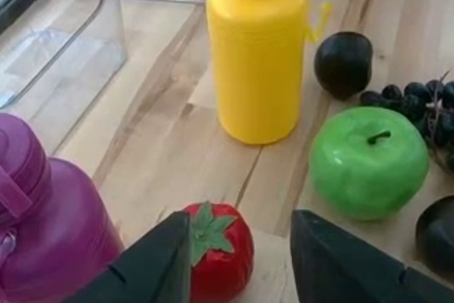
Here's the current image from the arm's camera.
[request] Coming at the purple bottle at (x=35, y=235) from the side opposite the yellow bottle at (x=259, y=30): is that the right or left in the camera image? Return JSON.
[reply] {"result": "left"}
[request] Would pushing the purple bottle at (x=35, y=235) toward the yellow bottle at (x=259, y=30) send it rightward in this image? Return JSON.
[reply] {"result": "yes"}
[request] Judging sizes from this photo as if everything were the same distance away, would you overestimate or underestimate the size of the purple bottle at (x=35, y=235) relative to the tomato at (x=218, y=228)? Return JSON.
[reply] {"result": "overestimate"}
